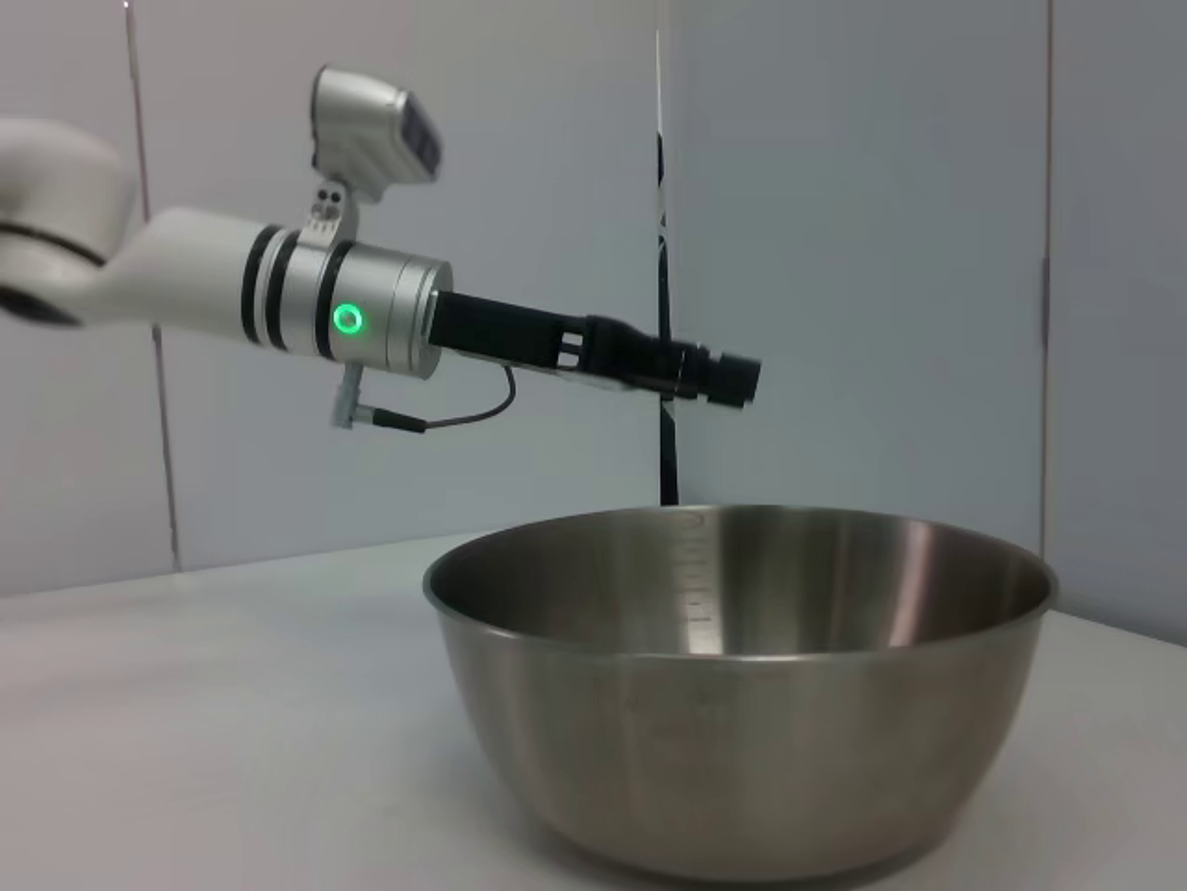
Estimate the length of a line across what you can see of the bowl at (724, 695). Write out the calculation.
Real size ~ 17.6 cm
Opposite edges: (462, 694), (1021, 694)
Size in the image = 1021 - 462 = 559 px
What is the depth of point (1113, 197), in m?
0.595
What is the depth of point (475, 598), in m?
0.447
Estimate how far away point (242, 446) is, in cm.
84.3
